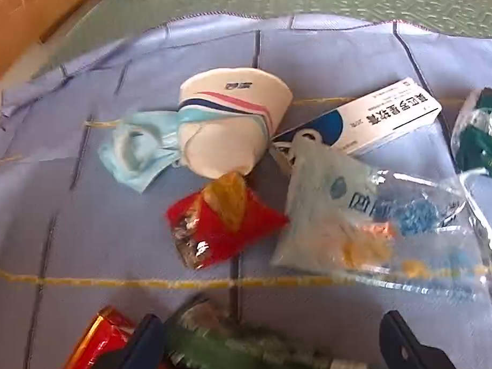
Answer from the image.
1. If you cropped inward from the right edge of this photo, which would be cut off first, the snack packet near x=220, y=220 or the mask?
The snack packet
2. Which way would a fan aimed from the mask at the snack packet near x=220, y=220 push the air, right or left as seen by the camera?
Right
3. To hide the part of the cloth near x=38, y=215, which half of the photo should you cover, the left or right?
Left
